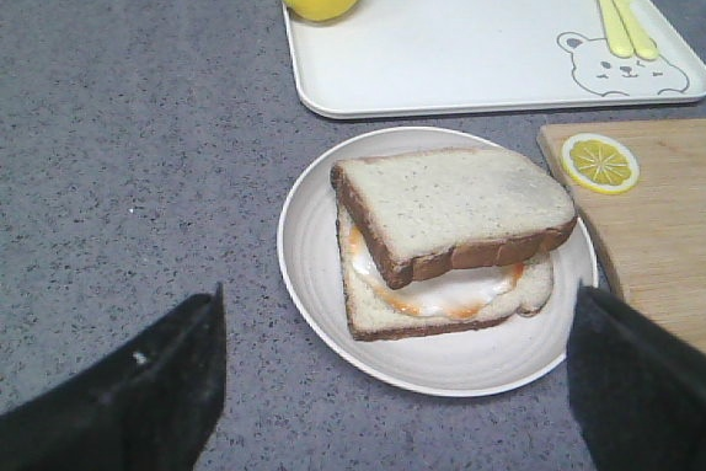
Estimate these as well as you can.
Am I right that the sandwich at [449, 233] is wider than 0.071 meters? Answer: Yes
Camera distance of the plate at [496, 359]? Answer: Approximately 13.8 inches
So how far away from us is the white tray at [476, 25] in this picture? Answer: Approximately 22.8 inches
